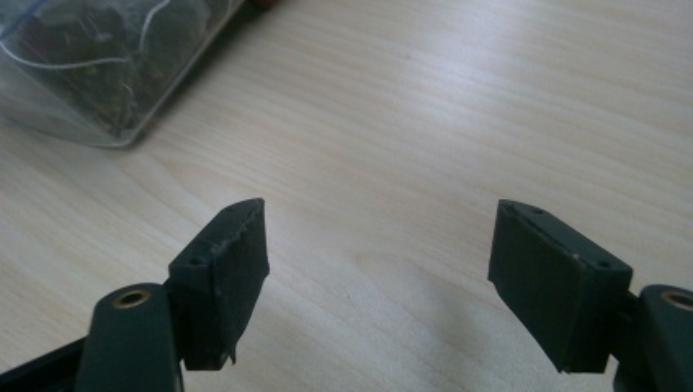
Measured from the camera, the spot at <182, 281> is 6.3 centimeters away.
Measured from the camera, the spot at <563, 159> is 16.1 centimeters away.
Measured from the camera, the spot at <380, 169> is 15.5 centimeters away.
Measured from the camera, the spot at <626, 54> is 20.0 centimeters away.
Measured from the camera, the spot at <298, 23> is 21.0 centimeters away.
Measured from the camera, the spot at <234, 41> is 19.9 centimeters away.
